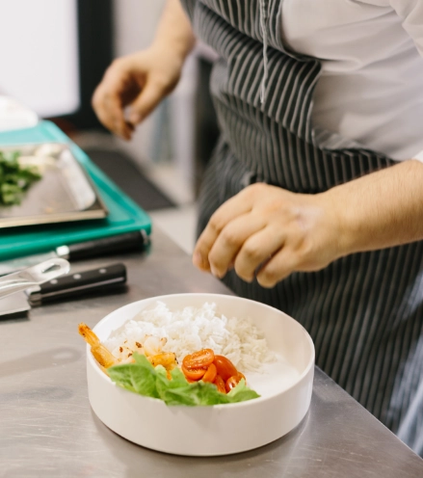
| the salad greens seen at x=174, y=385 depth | 756 millimetres |
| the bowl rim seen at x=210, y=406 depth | 756 millimetres |
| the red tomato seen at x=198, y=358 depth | 814 millimetres |
